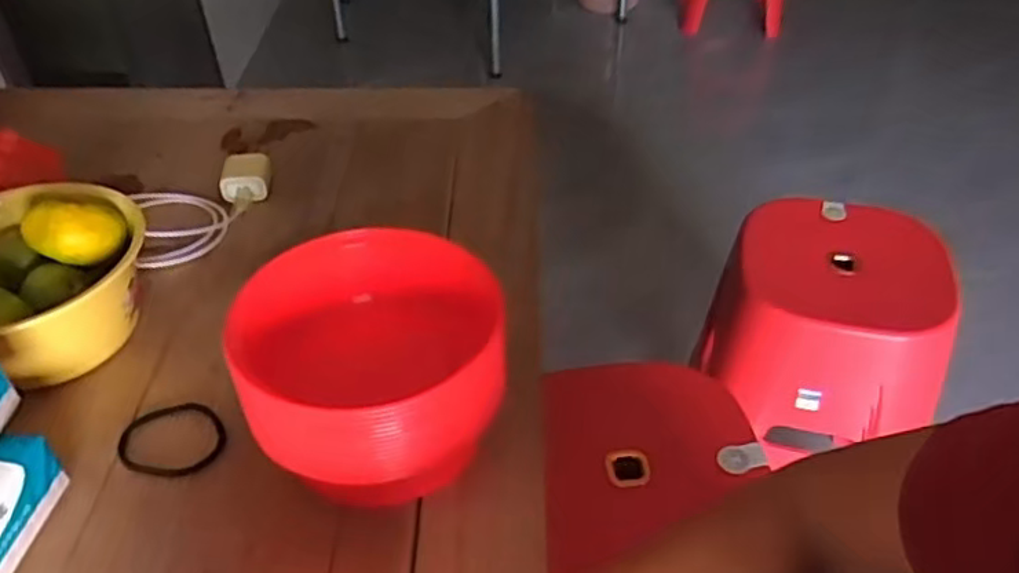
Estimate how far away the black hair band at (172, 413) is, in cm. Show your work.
Edge pixels: (117, 454), (226, 430)
True size ≈ 8.0 cm
Size in pixels = √((226 − 117)² + (454 − 430)²) = 112 px
Focal length ≈ 800 px
Depth = focal length × true size / size in pixels = 800 × 8.0 / 112 = 57.1 cm
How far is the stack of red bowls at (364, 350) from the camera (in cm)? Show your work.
Edge pixels: (225, 363), (506, 363)
True size ≈ 18.9 cm
Size in pixels = 506 − 225 = 281 px
Depth = focal length × true size / size in pixels = 800 × 18.9 / 281 = 53.8 cm
